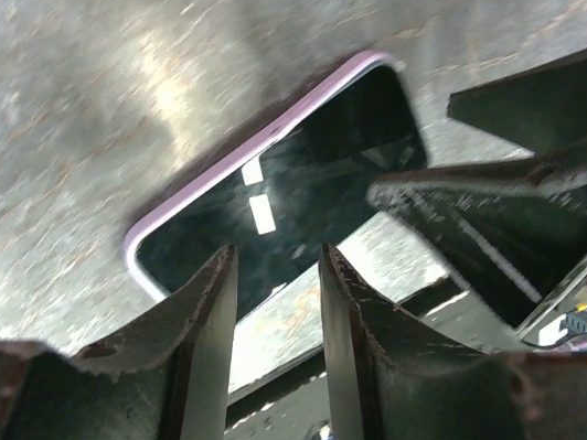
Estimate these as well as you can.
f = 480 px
**Question:** which direction does the pink-rimmed case located at (x=365, y=60) need to be dragged to reach the phone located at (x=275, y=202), right or left?
a: left b: right
**Answer:** a

**Question:** I need the image direction: is the phone up or down from the pink-rimmed case located at (x=365, y=60) in this shot?
a: up b: down
**Answer:** b

